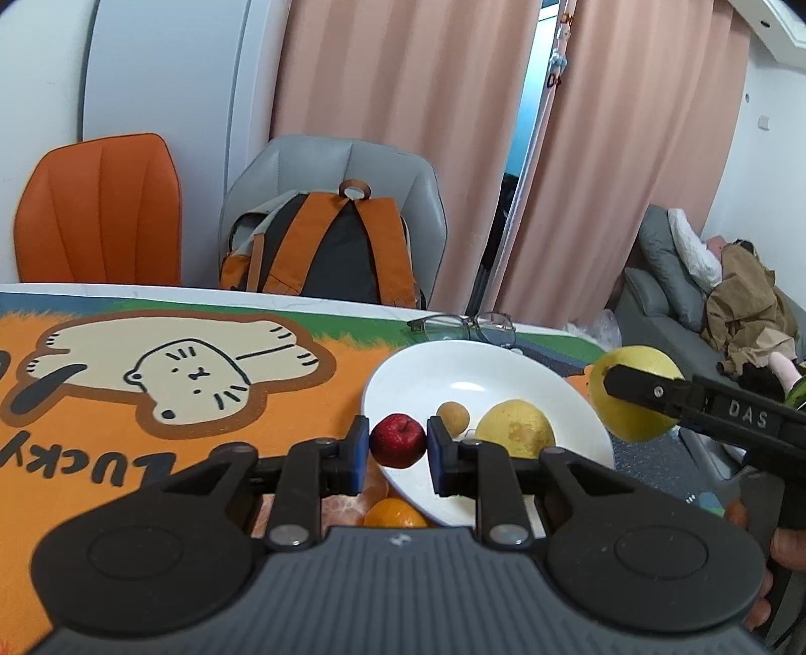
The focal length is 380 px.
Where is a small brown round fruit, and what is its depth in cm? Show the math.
Location: (454, 414)
Edges: (445, 402), (464, 431)
Apparent span = √((464 − 445)² + (431 − 402)²) = 35 px
Actual span ≈ 2.8 cm
Distance = focal length × actual span ÷ apparent span = 380 × 2.8 ÷ 35 = 30.4 cm
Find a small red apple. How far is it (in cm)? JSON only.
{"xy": [398, 437], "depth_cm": 13.1}
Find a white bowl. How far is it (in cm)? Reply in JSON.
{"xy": [479, 376], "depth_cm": 34.0}
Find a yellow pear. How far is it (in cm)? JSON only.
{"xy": [633, 423], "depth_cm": 18.6}
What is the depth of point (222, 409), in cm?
27.3
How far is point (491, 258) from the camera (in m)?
1.701
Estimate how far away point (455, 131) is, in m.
1.296
